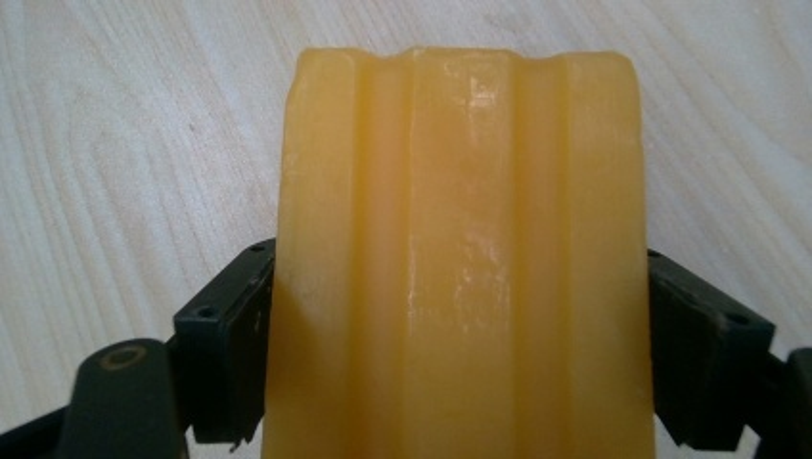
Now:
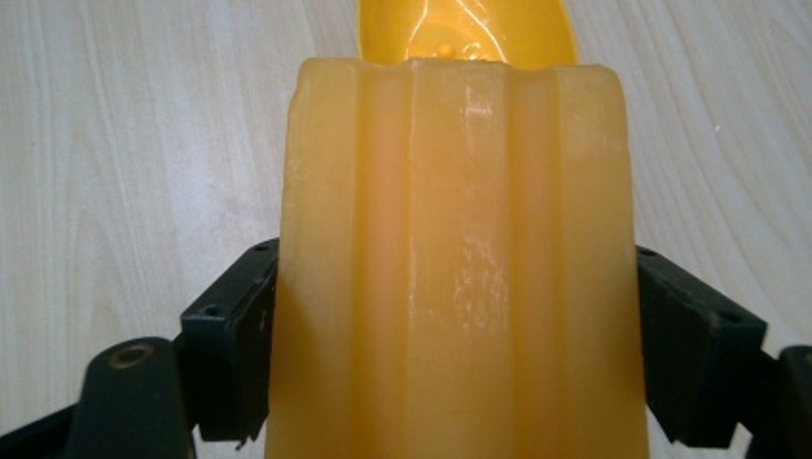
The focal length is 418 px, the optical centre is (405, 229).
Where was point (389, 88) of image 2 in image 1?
moved
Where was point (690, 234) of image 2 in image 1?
out of view
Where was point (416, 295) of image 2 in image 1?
moved
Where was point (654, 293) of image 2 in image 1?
on the gripper
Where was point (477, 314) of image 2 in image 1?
moved
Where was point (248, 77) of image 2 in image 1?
out of view
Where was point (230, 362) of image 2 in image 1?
on the gripper
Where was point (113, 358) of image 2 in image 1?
on the gripper
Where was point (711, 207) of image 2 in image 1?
out of view
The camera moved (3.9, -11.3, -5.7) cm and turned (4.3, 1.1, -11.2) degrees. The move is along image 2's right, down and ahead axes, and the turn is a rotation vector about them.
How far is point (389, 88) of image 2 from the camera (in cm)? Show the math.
In image 1: it moved, so can't triangulate
Estimated depth ≈ 8.2 cm
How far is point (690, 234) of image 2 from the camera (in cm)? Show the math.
In image 1: out of view, so can't triangulate
Estimated depth ≈ 19.4 cm
